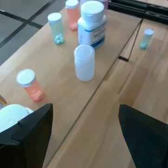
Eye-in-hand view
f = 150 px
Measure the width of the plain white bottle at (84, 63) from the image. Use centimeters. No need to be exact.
Roughly 3 centimeters.
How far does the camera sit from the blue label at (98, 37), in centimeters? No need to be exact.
29 centimeters or so.
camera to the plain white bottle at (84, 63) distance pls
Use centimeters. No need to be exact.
That's 23 centimeters.
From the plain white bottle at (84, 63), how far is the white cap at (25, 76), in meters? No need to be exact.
I'd say 0.09 meters.
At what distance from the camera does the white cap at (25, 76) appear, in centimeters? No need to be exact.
Roughly 21 centimeters.
